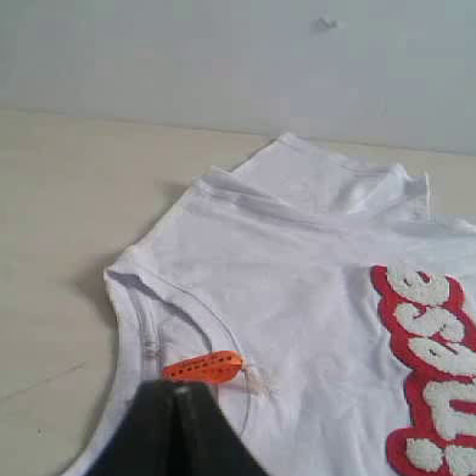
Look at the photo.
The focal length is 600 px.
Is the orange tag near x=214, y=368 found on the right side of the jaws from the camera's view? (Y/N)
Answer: Y
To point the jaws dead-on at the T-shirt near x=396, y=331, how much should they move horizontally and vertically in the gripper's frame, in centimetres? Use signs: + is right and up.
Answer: (+15, -12)
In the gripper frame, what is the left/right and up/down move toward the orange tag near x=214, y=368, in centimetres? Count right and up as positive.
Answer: (+2, -11)
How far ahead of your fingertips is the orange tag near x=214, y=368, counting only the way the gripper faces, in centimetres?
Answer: 20
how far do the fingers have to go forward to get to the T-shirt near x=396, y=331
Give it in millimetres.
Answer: 273
